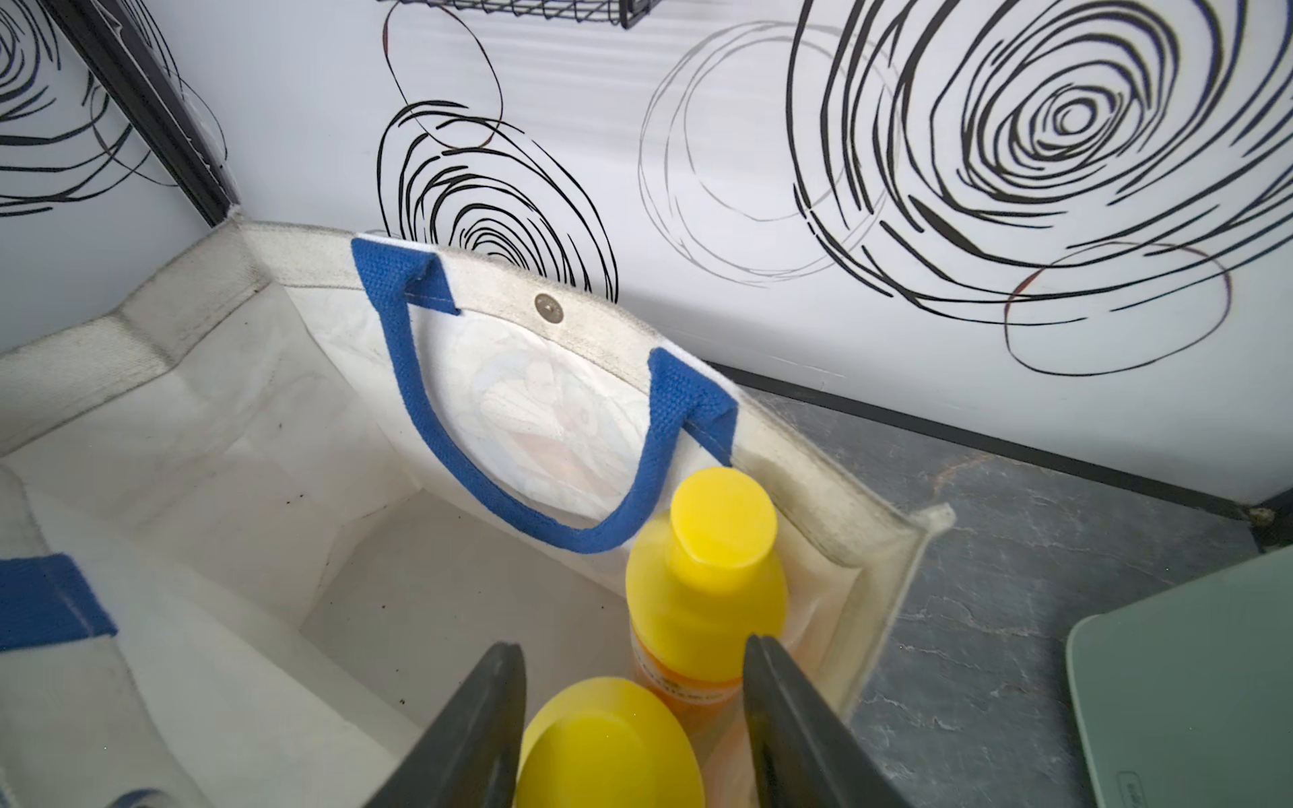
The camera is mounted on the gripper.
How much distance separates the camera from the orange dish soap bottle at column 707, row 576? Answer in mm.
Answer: About 116 mm
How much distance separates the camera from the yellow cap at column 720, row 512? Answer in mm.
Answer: About 119 mm
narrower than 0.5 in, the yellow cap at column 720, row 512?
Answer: No
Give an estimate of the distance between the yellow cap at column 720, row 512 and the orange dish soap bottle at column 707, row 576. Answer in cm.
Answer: About 1.6 cm
